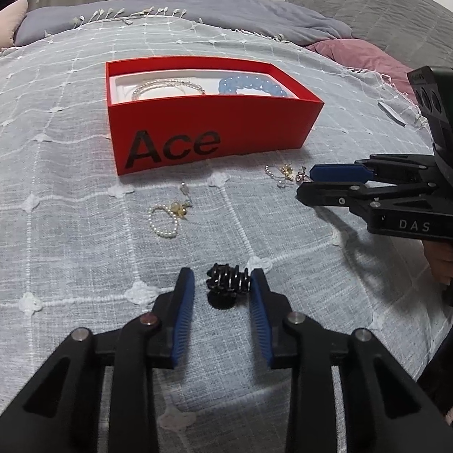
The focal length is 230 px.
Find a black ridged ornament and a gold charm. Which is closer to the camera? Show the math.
Black ridged ornament: at (228, 282), depth ≈ 11.3 cm
Gold charm: at (182, 211), depth ≈ 14.3 cm
Comparison: 11.3 < 14.3
Closer to the camera: black ridged ornament
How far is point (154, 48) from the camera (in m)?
0.334
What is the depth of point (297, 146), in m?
0.210
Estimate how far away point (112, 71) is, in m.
0.153
